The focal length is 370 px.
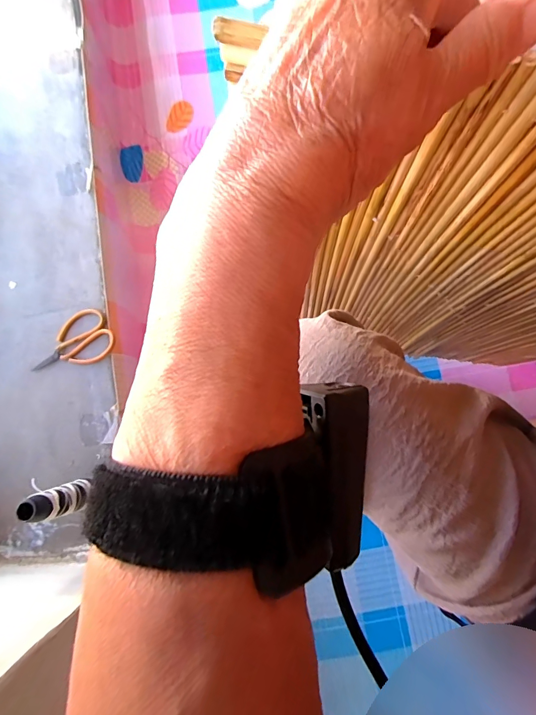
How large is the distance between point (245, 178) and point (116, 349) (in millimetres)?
476

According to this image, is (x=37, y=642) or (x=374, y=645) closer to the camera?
(x=37, y=642)

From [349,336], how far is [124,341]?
0.40 m

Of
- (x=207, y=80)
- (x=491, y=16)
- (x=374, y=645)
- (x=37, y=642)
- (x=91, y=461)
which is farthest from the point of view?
(x=207, y=80)

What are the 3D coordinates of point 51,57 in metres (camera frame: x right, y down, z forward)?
(-0.340, -0.472, 0.593)

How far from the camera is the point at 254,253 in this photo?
100 mm

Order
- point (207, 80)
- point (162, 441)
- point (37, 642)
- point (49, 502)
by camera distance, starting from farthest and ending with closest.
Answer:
point (207, 80) > point (49, 502) > point (37, 642) > point (162, 441)

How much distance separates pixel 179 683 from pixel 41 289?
0.58 meters

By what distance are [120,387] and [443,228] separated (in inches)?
17.28

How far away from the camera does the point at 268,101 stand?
0.350ft

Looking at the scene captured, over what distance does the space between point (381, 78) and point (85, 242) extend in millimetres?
544

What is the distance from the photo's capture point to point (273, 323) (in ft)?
0.33

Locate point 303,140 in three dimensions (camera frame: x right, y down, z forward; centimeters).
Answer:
(1.0, -5.9, 10.2)

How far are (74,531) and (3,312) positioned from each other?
0.32 m

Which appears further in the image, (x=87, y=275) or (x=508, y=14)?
(x=87, y=275)

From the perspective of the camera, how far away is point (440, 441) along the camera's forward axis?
0.762 feet

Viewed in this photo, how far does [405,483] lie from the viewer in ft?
0.75

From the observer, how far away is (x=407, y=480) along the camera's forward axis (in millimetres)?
229

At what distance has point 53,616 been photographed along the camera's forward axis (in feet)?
1.11

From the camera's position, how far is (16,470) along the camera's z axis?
504 mm

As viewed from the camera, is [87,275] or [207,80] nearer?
[87,275]

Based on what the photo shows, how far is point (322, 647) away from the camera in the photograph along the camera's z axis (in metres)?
0.57

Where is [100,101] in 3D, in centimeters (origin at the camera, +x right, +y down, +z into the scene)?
(-32.5, -49.6, 73.0)
